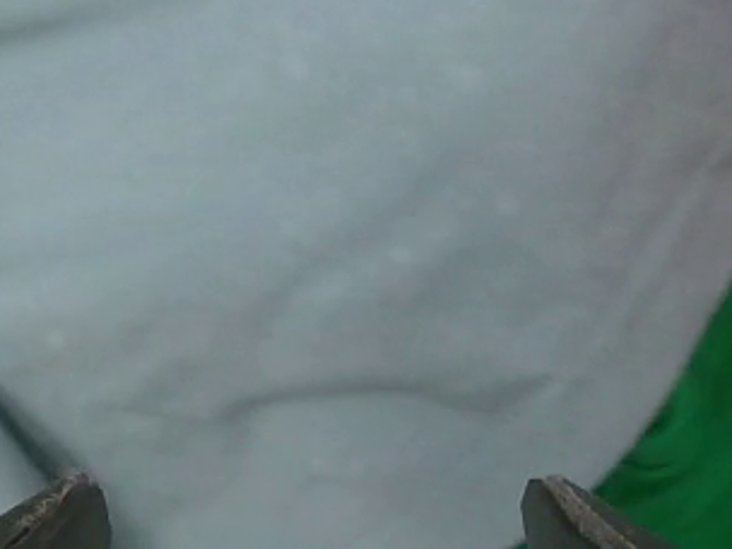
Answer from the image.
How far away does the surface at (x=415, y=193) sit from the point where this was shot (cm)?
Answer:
26.4 centimeters
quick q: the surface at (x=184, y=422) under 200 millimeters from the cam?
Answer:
No
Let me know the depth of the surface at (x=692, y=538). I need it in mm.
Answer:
273 millimeters
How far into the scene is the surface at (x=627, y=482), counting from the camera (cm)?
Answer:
27.7 centimeters
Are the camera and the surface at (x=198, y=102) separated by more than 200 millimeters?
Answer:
Yes
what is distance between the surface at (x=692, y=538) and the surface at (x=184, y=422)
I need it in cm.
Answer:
15.3 centimeters
